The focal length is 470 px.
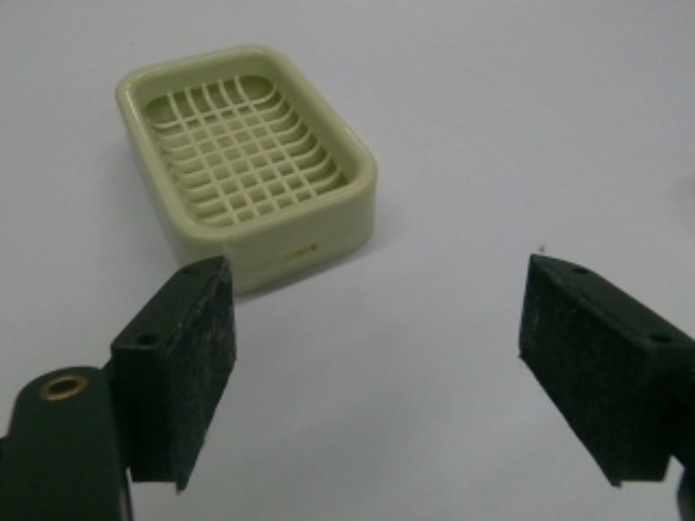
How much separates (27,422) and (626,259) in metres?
0.224

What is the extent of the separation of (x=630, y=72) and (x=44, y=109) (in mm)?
354

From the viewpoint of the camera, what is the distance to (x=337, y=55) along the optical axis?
0.299 m

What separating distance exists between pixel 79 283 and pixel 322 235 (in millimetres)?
99

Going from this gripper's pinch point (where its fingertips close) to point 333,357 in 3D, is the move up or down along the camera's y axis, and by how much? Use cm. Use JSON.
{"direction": "down", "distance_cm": 2.8}

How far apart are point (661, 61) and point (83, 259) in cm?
36.7

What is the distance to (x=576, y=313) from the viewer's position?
85 millimetres

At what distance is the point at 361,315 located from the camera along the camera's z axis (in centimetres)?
18.3

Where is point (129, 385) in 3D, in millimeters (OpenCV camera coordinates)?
(-32, 18, 68)

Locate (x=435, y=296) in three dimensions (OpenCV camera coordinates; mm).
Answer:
(35, 14, 191)

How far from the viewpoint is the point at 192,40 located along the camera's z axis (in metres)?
0.300

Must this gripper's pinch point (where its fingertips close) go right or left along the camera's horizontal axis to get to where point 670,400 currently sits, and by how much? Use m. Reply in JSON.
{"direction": "right", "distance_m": 0.042}

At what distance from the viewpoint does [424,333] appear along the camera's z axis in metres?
0.181

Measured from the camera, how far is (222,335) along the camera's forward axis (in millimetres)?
94

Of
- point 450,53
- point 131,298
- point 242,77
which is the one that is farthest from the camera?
point 450,53

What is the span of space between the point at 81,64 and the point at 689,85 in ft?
1.236

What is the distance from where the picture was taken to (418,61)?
30.0 centimetres

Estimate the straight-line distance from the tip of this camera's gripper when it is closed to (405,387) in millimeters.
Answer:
67

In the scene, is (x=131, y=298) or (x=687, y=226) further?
(x=687, y=226)

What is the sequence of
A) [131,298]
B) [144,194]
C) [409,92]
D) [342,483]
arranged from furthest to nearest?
[409,92] → [144,194] → [131,298] → [342,483]

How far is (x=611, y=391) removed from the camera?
7.6 cm

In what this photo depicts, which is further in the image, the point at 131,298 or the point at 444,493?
the point at 131,298

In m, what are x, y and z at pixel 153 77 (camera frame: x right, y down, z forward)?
(-0.093, -0.088, 0.221)

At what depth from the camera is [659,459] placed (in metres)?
0.073

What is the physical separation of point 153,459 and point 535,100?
11.12 inches

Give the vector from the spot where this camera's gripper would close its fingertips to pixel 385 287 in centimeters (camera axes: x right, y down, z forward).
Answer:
(1.0, 0.3, 7.8)

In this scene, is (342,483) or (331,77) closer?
(342,483)
